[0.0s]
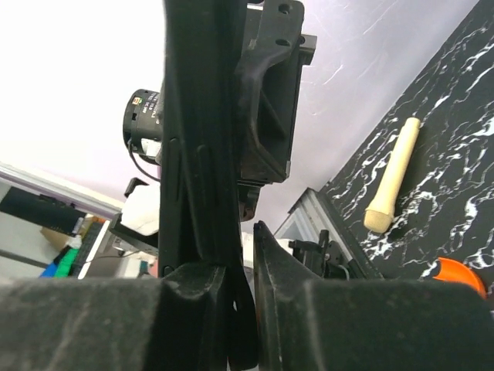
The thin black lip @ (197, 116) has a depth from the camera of 72 mm.
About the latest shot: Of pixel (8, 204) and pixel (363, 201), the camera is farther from pixel (8, 204).
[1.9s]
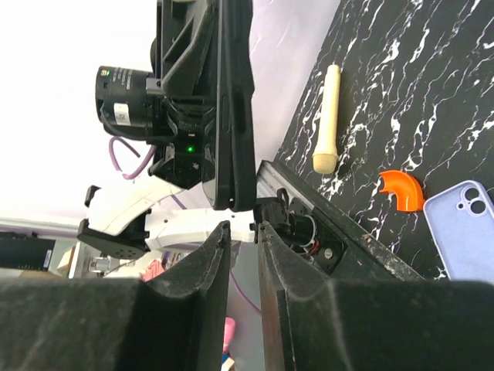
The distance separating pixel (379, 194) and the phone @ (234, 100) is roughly 419 mm.
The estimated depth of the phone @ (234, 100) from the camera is 146 mm.
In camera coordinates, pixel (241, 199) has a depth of 156 mm.
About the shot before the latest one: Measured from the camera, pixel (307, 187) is 835 mm away.
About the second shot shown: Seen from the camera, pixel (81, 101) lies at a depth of 659 mm.
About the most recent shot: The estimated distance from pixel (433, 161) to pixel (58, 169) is 759 mm.
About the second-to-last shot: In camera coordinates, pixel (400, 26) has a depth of 651 mm.
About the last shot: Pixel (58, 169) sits 703 mm from the camera.
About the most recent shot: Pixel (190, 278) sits 79 mm from the camera.
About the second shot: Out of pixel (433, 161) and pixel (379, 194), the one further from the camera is pixel (379, 194).
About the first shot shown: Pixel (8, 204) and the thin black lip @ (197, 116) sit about 951 mm from each other.
